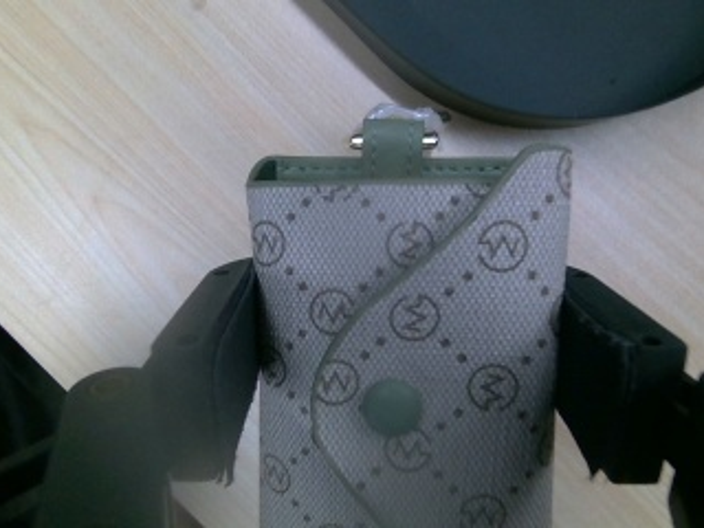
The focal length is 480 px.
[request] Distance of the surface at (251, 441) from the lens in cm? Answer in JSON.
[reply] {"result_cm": 19}
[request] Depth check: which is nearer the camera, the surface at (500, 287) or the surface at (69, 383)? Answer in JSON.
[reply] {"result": "surface at (500, 287)"}
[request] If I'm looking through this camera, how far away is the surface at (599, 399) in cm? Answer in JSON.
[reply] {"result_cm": 7}
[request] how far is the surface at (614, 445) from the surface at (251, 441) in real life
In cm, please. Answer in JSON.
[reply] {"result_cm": 15}
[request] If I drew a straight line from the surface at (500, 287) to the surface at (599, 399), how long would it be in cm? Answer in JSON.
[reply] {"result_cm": 2}
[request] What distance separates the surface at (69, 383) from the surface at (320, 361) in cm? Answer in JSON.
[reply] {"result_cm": 17}
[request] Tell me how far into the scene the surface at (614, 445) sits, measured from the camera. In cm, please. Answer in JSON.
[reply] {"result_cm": 7}
